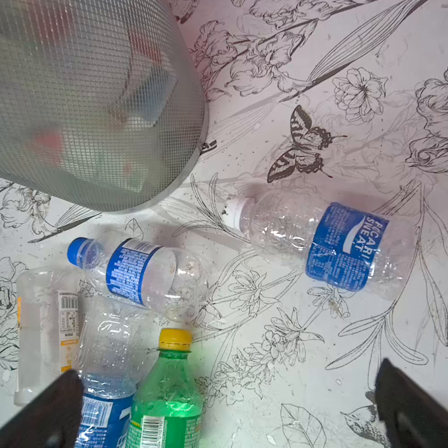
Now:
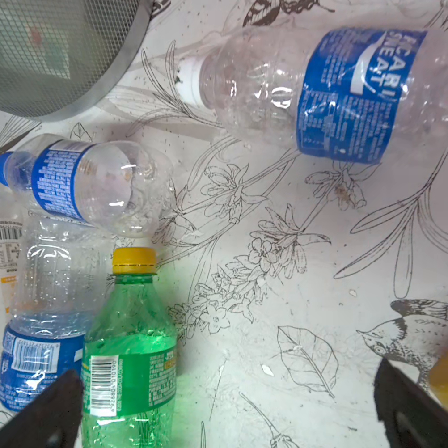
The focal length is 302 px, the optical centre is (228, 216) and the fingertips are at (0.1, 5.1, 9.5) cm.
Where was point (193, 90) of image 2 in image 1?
[235, 220]
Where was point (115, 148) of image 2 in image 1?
[174, 253]
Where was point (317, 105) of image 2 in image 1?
[321, 254]
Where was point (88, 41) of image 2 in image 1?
[159, 171]
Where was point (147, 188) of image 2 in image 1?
[195, 286]
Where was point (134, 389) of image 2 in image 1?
[174, 446]
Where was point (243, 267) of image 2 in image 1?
[257, 352]
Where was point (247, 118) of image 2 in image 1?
[272, 248]
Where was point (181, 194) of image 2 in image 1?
[213, 288]
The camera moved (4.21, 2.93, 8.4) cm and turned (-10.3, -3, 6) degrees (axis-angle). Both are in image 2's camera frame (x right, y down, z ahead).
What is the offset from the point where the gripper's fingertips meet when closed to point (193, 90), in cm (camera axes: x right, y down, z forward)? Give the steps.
Same point in image 1: (235, 220)
Lens distortion: small, but non-square pixels can throw off triangulation
Estimated depth ≈ 20.0 cm
Right of the camera ≈ -2.3 cm
Down from the camera ≈ -7.8 cm
From the fingertips = (right, down, depth) − fingertips = (-2.3, -7.8, 20.0) − (0.1, 5.1, 9.5) = (-2.4, -12.9, 10.5) cm
Between the fingers? no
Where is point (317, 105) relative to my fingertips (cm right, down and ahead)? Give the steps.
Same point in image 1: (321, 254)
Lens distortion: small, but non-square pixels can throw off triangulation
Estimated depth ≈ 15.3 cm
Right of the camera ≈ 4.5 cm
Down from the camera ≈ -5.2 cm
From the fingertips = (right, down, depth) − fingertips = (4.5, -5.2, 15.3) − (0.1, 5.1, 9.5) = (4.4, -10.3, 5.8) cm
Between the fingers? no
